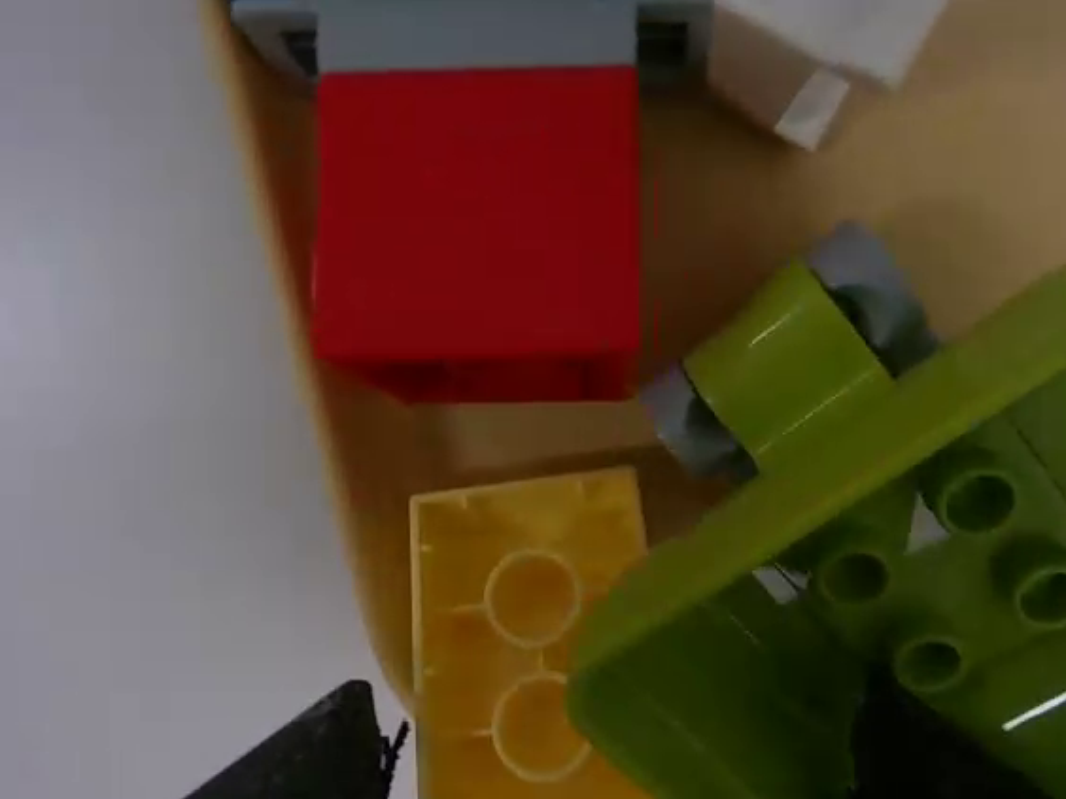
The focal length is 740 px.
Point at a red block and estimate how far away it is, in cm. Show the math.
Pixel: (477, 221)
Edges: (318, 234), (637, 234)
Size in the image = 637 − 318 = 319 px
Actual size ≈ 3.1 cm
Distance from the camera = focal length × actual size / size in the image = 740 × 3.1 / 319 = 7.2 cm
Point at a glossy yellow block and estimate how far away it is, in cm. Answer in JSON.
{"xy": [515, 558], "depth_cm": 9.9}
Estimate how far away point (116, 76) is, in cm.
9.4
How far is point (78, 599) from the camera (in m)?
0.119
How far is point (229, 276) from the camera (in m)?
0.102
